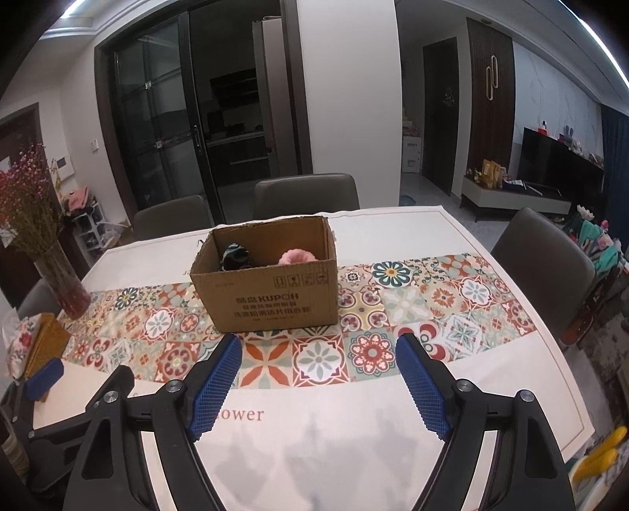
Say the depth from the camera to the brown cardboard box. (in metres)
Roughly 0.38 meters.

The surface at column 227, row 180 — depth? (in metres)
Roughly 3.40 meters.

